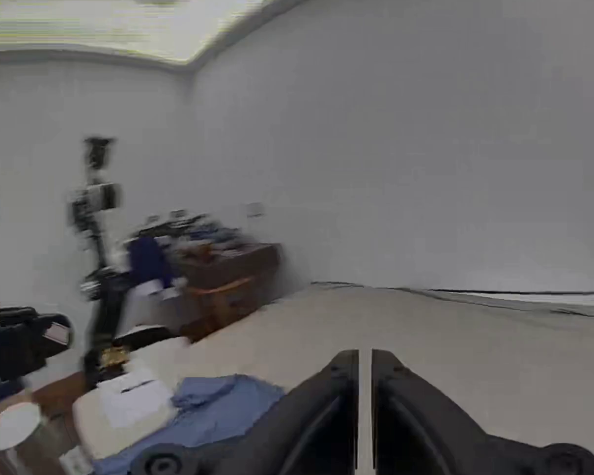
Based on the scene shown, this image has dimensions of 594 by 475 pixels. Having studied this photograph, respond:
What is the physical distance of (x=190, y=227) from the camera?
5.111ft

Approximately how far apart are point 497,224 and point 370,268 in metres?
0.728

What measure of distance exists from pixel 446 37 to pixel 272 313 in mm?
1607

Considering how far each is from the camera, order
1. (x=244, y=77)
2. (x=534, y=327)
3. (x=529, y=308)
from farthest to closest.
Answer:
(x=244, y=77), (x=529, y=308), (x=534, y=327)

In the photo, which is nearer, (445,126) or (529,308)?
(529,308)

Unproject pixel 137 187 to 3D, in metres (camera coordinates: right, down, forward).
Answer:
(-1.325, -0.396, 2.075)

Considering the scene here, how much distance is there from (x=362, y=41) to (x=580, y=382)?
5.772 feet

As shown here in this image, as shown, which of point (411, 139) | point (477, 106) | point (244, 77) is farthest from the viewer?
point (244, 77)

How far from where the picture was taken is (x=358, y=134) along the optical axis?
1.396 meters

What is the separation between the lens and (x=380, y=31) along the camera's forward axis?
1.191 m

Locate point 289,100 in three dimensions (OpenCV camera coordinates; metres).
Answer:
(-0.078, -0.857, 1.641)

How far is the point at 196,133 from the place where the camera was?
231.8 cm

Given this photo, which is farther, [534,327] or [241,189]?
[241,189]

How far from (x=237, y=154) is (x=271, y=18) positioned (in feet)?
3.425

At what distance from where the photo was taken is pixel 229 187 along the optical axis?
214.5 centimetres

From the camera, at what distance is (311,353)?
91.8 cm

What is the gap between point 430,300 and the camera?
1.167 metres

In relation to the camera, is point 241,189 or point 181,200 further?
point 181,200

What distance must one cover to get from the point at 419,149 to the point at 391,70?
1.470ft

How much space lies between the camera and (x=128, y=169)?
2.010 meters

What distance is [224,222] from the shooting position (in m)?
2.272

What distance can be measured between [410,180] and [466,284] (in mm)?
590

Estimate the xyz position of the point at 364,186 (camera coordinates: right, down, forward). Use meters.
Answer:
(0.351, -0.271, 1.435)
